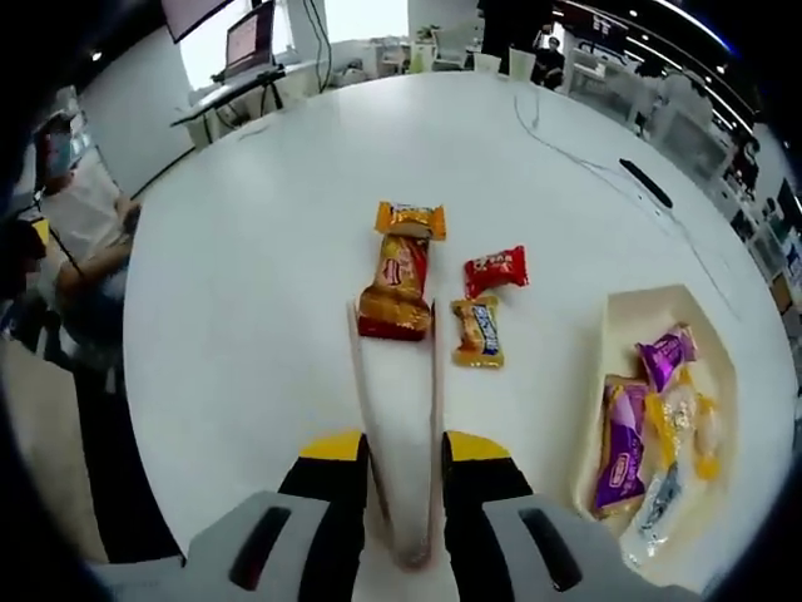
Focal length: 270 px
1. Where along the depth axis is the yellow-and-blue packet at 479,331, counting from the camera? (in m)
About 0.155 m from the camera.
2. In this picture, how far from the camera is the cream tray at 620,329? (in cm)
Close to 13.7 cm.
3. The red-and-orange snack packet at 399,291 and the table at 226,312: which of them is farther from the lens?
Looks like the table.
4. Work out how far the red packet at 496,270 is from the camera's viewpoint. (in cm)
That's 16.1 cm.
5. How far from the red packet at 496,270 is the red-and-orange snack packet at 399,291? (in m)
Best guess: 0.065 m.
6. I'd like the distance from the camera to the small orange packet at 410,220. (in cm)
It's roughly 15.7 cm from the lens.
